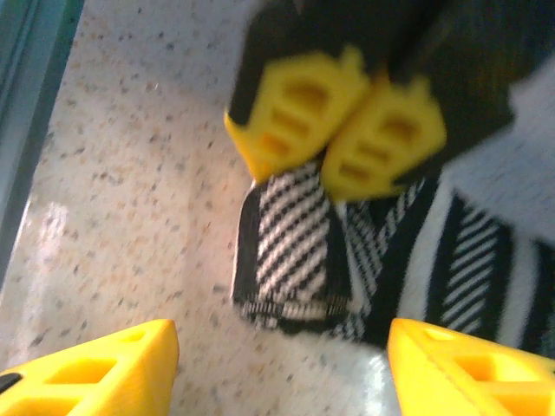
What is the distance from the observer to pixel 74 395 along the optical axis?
58 millimetres

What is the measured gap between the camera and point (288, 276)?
9.1cm

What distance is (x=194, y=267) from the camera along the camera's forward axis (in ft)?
0.41

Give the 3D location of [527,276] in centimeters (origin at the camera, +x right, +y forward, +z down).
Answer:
(11.2, 15.1, 2.9)

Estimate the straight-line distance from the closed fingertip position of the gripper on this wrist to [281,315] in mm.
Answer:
6

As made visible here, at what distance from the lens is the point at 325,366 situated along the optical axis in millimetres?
128

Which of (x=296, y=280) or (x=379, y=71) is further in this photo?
(x=296, y=280)

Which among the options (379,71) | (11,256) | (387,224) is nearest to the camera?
(379,71)

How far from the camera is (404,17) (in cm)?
5.3

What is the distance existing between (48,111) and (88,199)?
3.7 centimetres

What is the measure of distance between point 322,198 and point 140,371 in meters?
0.06

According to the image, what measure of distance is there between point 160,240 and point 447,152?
0.10 metres

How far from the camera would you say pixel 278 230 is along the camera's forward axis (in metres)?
0.10

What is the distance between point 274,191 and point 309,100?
1.32 inches

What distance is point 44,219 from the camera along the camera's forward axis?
0.375 feet

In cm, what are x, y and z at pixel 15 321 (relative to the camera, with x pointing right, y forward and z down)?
(-8.2, 10.5, 3.4)

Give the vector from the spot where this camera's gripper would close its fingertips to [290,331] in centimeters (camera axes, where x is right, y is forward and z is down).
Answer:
(0.2, 0.4, 0.0)

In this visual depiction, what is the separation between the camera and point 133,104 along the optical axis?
5.27 inches

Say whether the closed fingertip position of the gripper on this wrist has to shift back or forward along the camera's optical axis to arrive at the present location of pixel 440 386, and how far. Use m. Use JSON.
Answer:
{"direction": "back", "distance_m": 0.028}

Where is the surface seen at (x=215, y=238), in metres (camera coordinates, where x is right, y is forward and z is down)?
(-0.024, 0.129, 0.010)

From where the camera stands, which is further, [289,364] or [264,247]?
[289,364]

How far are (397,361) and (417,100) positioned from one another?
6.5 cm

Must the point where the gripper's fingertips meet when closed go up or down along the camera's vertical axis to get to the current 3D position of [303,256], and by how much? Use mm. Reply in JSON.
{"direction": "up", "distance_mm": 23}

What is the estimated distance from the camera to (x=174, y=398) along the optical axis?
0.11 m

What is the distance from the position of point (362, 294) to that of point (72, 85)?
0.14 metres

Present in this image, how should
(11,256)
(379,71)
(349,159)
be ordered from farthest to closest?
(11,256) > (349,159) > (379,71)

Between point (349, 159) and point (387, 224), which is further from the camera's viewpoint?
point (387, 224)
